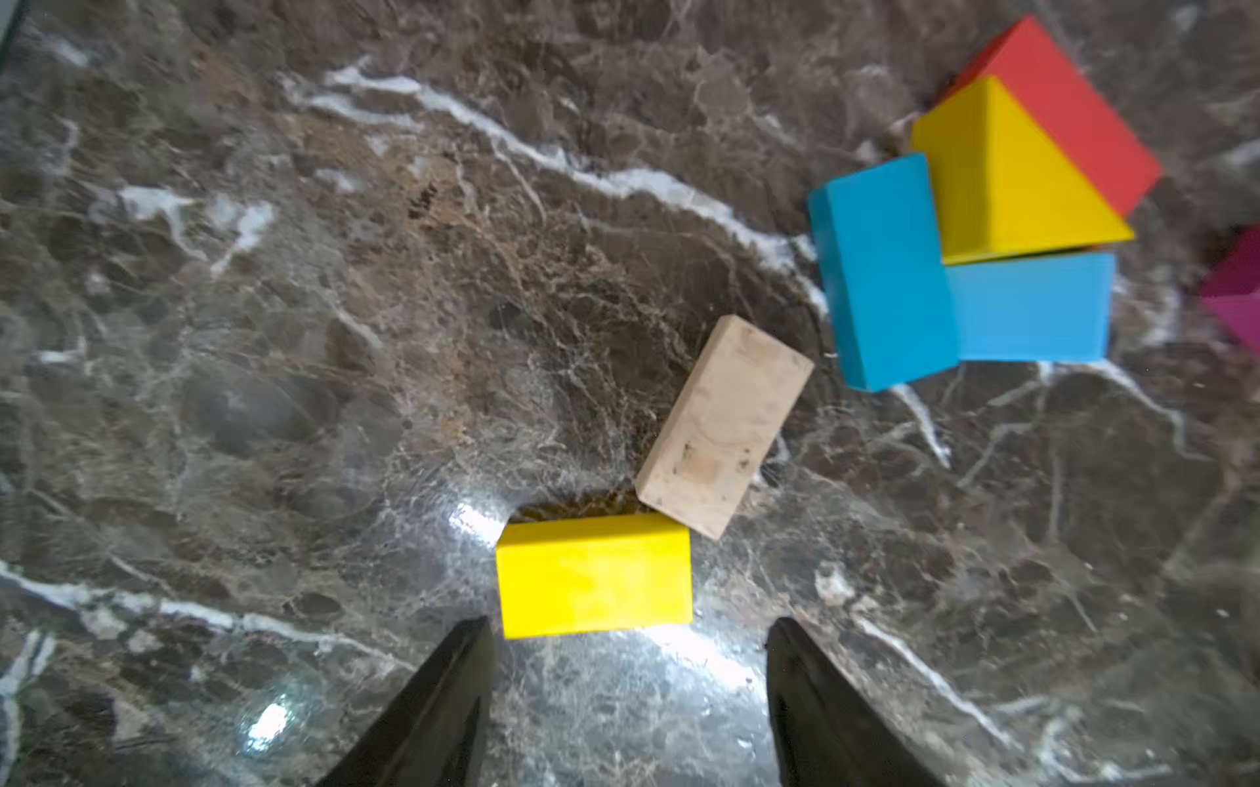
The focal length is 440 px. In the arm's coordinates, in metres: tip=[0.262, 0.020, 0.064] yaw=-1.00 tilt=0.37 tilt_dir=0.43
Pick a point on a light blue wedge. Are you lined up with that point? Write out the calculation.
Light blue wedge: at (1029, 307)
Going straight down, the gripper lands at: (618, 552)
Offset right in the image ≈ 0.122 m
Offset up in the image ≈ 0.069 m
Image right, in the arm's axes = (cos(yaw), sin(yaw)) = (cos(-1.00), sin(-1.00)) = (0.540, -0.841)
Image up, in the arm's axes = (-sin(yaw), cos(yaw)) = (0.841, 0.540)
Move = offset right * image right + offset up * image up = 0.122 * (0.540, -0.841) + 0.069 * (0.841, 0.540) = (0.124, -0.065) m
New position = tip + move = (0.262, 0.020) + (0.124, -0.065) = (0.386, -0.045) m
Distance to move = sqrt(0.124^2 + (-0.065)^2) = 0.140 m
Lined up (within 0.02 m)? 0.140 >= 0.02, so no
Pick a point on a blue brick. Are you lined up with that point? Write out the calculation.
Blue brick: at (883, 273)
Going straight down, the gripper lands at: (618, 552)
Offset right in the image ≈ 0.078 m
Offset up in the image ≈ 0.078 m
Image right, in the arm's axes = (cos(yaw), sin(yaw)) = (cos(-1.00), sin(-1.00)) = (0.540, -0.841)
Image up, in the arm's axes = (-sin(yaw), cos(yaw)) = (0.841, 0.540)
Move = offset right * image right + offset up * image up = 0.078 * (0.540, -0.841) + 0.078 * (0.841, 0.540) = (0.108, -0.023) m
New position = tip + move = (0.262, 0.020) + (0.108, -0.023) = (0.370, -0.003) m
Distance to move = sqrt(0.108^2 + (-0.023)^2) = 0.110 m
Lined up (within 0.02 m)? 0.110 >= 0.02, so no
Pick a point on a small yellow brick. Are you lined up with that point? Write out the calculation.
Small yellow brick: at (592, 576)
Going straight down, the gripper lands at: (618, 552)
Offset right in the image ≈ -0.008 m
Offset up in the image ≈ -0.007 m
Image right, in the arm's axes = (cos(yaw), sin(yaw)) = (cos(-1.00), sin(-1.00)) = (0.540, -0.841)
Image up, in the arm's axes = (-sin(yaw), cos(yaw)) = (0.841, 0.540)
Move = offset right * image right + offset up * image up = -0.008 * (0.540, -0.841) + (-0.007) * (0.841, 0.540) = (-0.010, 0.003) m
New position = tip + move = (0.262, 0.020) + (-0.010, 0.003) = (0.252, 0.023) m
Distance to move = sqrt((-0.010)^2 + 0.003^2) = 0.010 m
Lined up (within 0.02 m)? 0.010 < 0.02, so yes
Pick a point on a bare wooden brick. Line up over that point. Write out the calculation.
Bare wooden brick: at (726, 425)
Going straight down, the gripper lands at: (618, 552)
Offset right in the image ≈ 0.032 m
Offset up in the image ≈ 0.037 m
Image right, in the arm's axes = (cos(yaw), sin(yaw)) = (cos(-1.00), sin(-1.00)) = (0.540, -0.841)
Image up, in the arm's axes = (-sin(yaw), cos(yaw)) = (0.841, 0.540)
Move = offset right * image right + offset up * image up = 0.032 * (0.540, -0.841) + 0.037 * (0.841, 0.540) = (0.048, -0.007) m
New position = tip + move = (0.262, 0.020) + (0.048, -0.007) = (0.310, 0.013) m
Distance to move = sqrt(0.048^2 + (-0.007)^2) = 0.049 m
Already lined up (within 0.02 m)? 0.049 >= 0.02, so no
